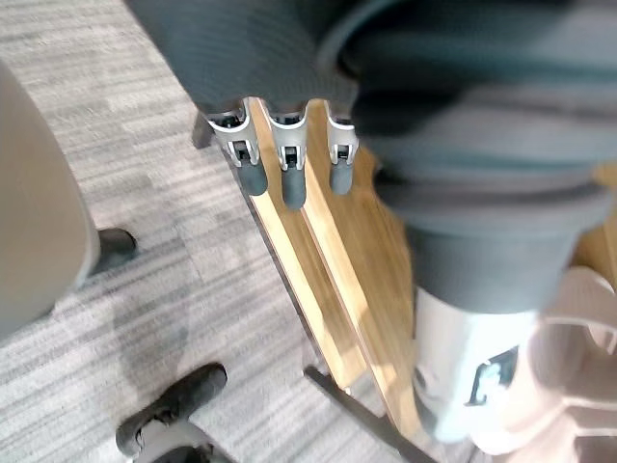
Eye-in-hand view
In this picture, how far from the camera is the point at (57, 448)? 0.430 metres
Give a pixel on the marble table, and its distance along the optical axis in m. I can't tell, because I don't see any marble table.
